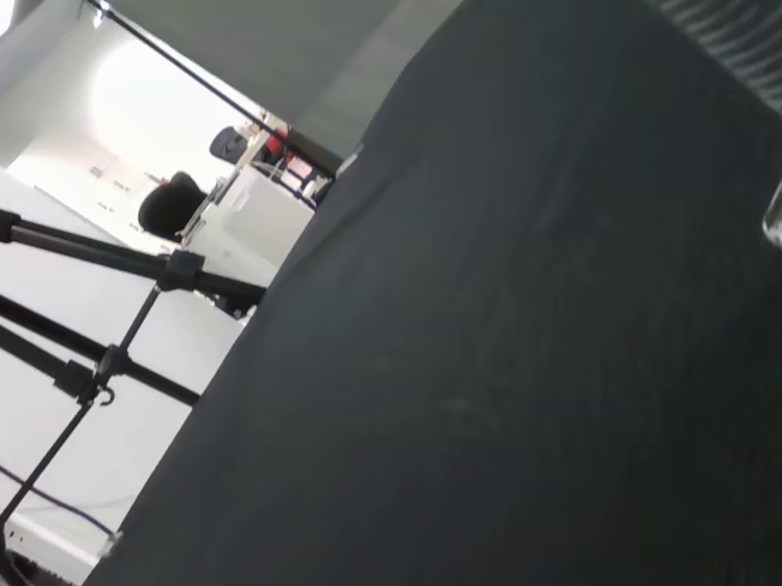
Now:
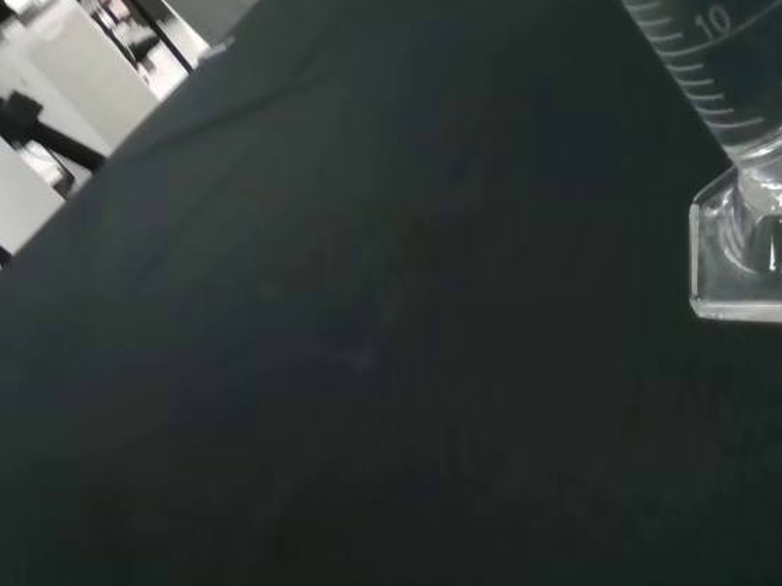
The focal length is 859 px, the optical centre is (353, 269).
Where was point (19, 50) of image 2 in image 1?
[215, 225]
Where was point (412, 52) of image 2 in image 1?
[505, 86]
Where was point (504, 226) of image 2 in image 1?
[598, 215]
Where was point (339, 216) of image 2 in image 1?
[444, 267]
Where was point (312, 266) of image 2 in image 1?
[421, 325]
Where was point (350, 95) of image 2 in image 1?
[453, 149]
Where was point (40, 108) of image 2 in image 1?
[202, 259]
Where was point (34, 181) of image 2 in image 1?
hidden
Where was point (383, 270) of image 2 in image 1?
[484, 305]
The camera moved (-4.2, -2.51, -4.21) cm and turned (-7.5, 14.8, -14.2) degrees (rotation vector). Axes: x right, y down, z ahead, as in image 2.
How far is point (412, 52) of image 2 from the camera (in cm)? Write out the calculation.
In image 1: (505, 86)
Lens distortion: small
Without the rotation = (505, 86) rotated by (7.5, -14.8, 14.2) degrees = (340, -14)
Shift in x = 340 - 412 = -72 px
Pixels from centre = 340 - 353 = -13 px
Depth = (focal length × move right - pixels from centre × move ahead) / shift = (859 × (-4.2) - (-13) × (-4.21)) / (-72) = (-3607.8 - 54.73) / (-72) = -3662.53 / (-72) = 50.9 cm
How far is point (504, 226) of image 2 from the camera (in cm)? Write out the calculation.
In image 1: (598, 215)
Lens distortion: small
Without the rotation = (598, 215) rotated by (7.5, -14.8, 14.2) degrees = (393, 139)
Shift in x = 393 - 504 = -111 px
Pixels from centre = 393 - 353 = 40 px
Depth = (focal length × move right - pixels from centre × move ahead) / shift = (859 × (-4.2) - 40 × (-4.21)) / (-111) = (-3607.8 - (-168.4)) / (-111) = -3439.4 / (-111) = 31.0 cm
